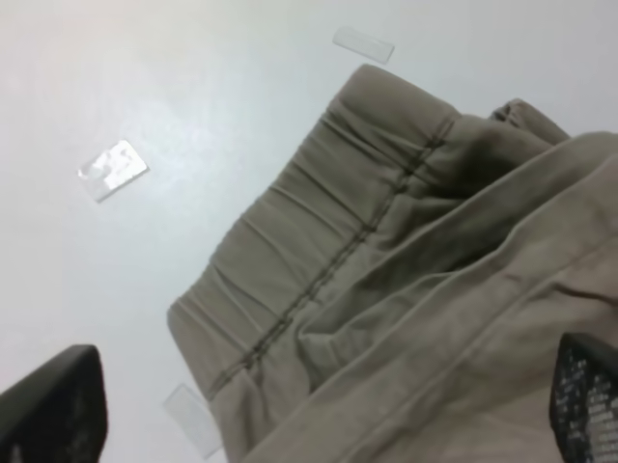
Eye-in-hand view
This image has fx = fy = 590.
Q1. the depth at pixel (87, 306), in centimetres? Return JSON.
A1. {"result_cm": 24.3}

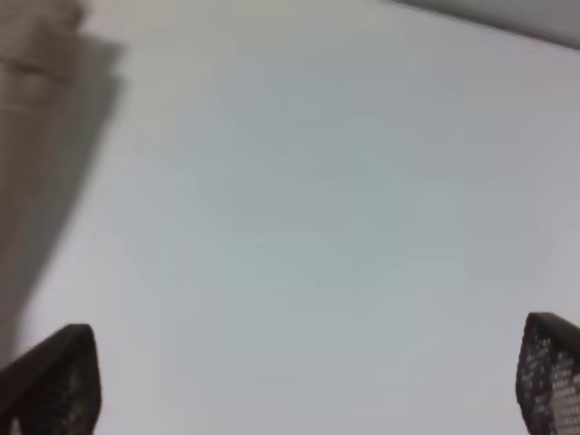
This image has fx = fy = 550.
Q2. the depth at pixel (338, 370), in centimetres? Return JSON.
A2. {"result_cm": 32.9}

